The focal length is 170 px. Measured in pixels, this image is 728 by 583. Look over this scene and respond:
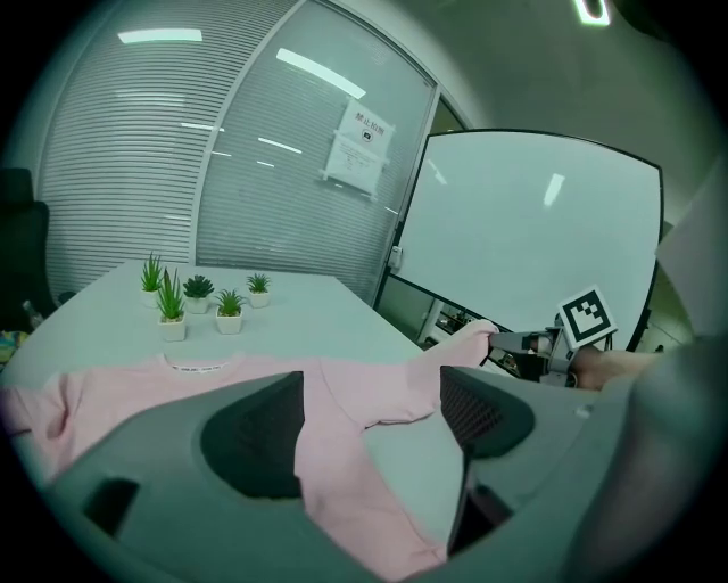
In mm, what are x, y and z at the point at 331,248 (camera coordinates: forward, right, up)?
(949, -214, 224)

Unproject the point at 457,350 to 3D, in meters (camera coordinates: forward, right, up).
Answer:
(0.277, 0.158, -0.111)

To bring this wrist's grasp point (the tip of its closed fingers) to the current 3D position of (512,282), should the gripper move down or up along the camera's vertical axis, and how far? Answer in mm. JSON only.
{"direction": "up", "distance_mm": 74}

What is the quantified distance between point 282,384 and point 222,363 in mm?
283

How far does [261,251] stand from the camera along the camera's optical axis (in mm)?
735

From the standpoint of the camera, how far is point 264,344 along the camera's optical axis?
31.6 cm

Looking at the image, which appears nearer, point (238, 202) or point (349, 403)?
point (349, 403)

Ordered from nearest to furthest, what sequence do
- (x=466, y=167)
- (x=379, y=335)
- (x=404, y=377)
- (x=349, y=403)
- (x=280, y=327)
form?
(x=349, y=403), (x=404, y=377), (x=280, y=327), (x=379, y=335), (x=466, y=167)

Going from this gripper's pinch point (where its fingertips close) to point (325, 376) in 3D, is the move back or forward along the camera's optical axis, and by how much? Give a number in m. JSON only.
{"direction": "forward", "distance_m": 0.168}

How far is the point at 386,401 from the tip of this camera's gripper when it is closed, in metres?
0.22

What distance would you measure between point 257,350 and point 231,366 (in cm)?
6.4

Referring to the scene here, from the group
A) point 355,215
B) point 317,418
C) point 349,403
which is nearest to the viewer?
point 317,418

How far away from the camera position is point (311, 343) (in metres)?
0.37

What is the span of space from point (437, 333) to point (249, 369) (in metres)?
2.16

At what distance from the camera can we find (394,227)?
1137 mm

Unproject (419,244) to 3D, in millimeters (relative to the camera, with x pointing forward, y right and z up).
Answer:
(887, 267, 236)

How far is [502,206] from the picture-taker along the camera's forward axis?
579mm

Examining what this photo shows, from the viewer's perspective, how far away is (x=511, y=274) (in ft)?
1.88

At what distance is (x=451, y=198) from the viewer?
74.6cm

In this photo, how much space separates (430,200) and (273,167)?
30.90 inches

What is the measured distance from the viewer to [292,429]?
6.7 cm

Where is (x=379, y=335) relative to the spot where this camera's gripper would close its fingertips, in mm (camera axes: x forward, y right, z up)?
(374, 21, -83)

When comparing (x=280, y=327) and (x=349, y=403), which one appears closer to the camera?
(x=349, y=403)

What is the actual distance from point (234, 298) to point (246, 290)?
215mm

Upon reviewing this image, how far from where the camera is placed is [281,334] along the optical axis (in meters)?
0.37

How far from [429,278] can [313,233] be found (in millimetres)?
644

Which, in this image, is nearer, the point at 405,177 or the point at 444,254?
the point at 444,254
